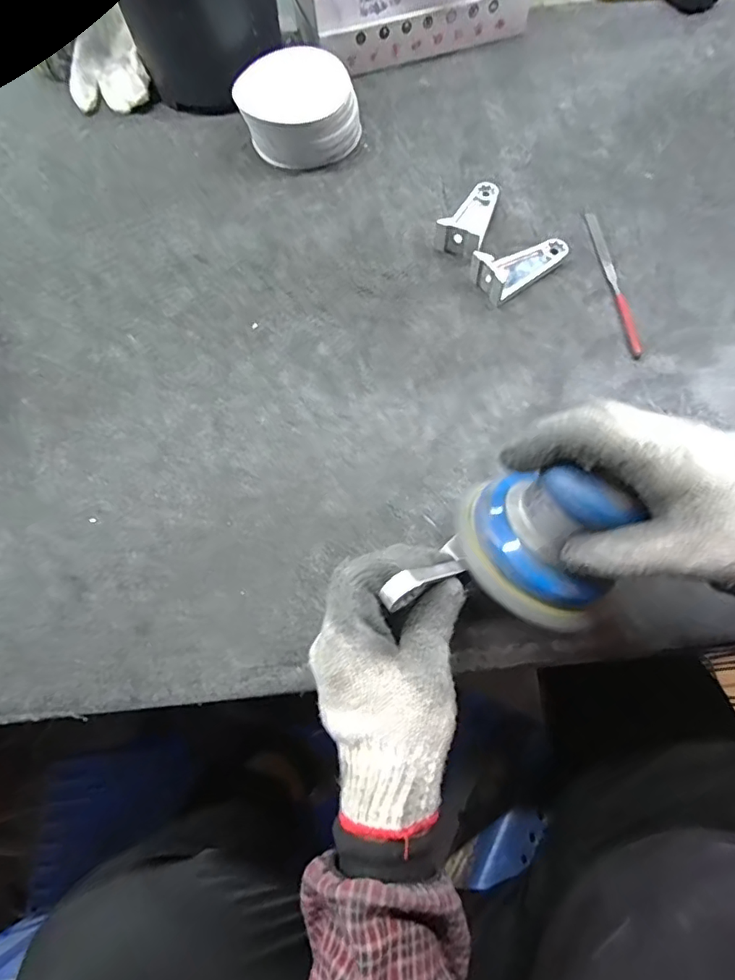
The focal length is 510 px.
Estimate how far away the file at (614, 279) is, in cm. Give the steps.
Opposite edges: (589, 212), (639, 359)
True span: about 14.5 cm
Span in pixels = sqrt((639 - 589)^2 + (359 - 212)^2) = 155 px
Distance from the camera = focal length * true span / span in pixels = 510 * 14.5 / 155 = 47.7 cm
